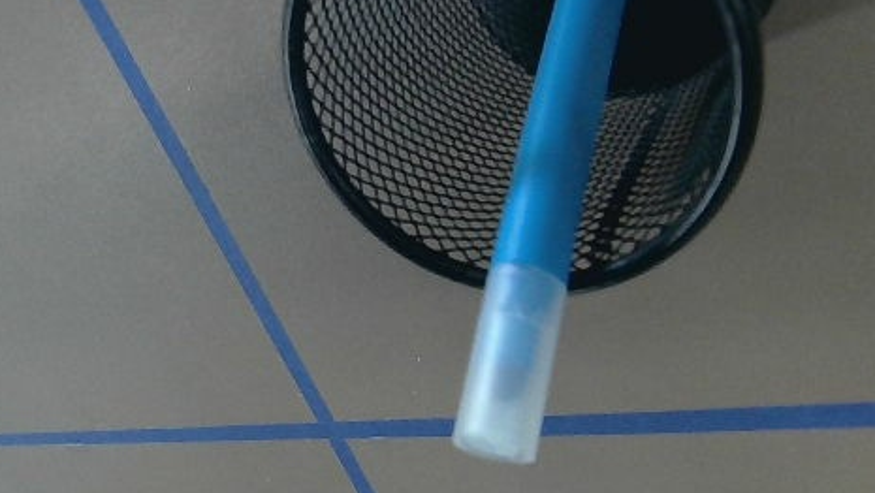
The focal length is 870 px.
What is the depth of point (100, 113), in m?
0.370
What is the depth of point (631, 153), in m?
0.224
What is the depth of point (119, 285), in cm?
43.0
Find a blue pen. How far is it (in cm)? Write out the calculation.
Location: (499, 418)
Edges: (514, 176), (584, 190)
Span in pixels = sqrt((584 - 514)^2 + (190 - 176)^2) = 71 px
True span: about 1.4 cm
Depth = focal length * true span / span in pixels = 870 * 1.4 / 71 = 17.2 cm
